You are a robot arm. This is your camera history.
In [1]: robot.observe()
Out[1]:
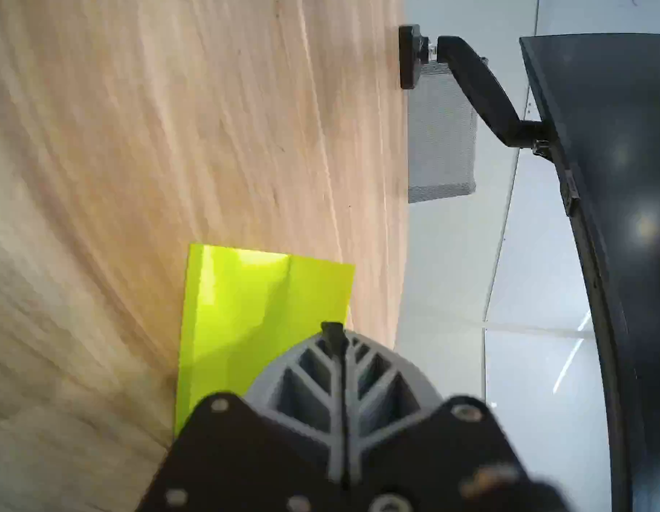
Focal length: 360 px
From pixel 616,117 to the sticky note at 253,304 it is 50 centimetres.
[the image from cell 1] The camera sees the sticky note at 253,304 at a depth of 13 centimetres.
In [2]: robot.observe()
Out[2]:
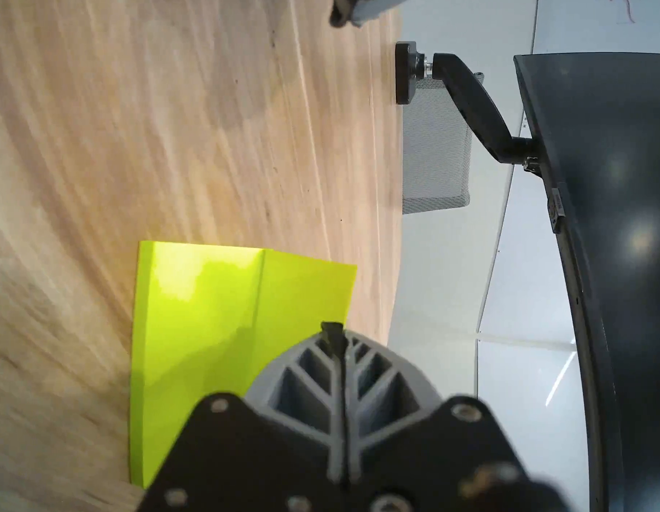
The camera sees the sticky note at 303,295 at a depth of 15 centimetres.
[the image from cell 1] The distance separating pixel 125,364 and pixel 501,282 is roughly 272 centimetres.
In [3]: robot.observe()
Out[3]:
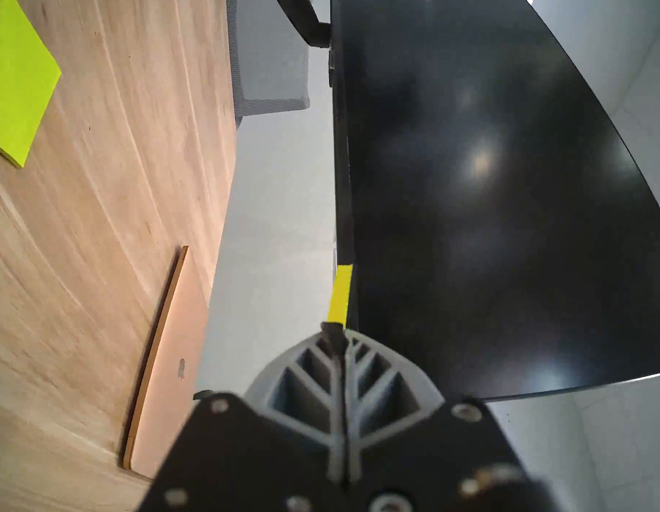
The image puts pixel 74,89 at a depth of 24 centimetres.
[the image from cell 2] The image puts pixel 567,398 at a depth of 246 centimetres.
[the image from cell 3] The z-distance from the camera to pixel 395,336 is 27 centimetres.
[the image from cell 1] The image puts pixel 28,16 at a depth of 5 centimetres.
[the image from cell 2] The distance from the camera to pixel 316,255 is 25 centimetres.
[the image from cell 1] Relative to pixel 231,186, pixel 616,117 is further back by 25 centimetres.
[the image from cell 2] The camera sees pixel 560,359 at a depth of 261 centimetres.
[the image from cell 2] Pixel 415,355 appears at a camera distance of 276 centimetres.
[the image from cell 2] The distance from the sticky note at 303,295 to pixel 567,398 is 314 centimetres.
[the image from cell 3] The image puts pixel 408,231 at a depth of 31 centimetres.
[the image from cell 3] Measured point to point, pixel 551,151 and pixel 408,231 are 21 centimetres apart.
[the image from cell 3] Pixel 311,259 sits 297 centimetres from the camera.
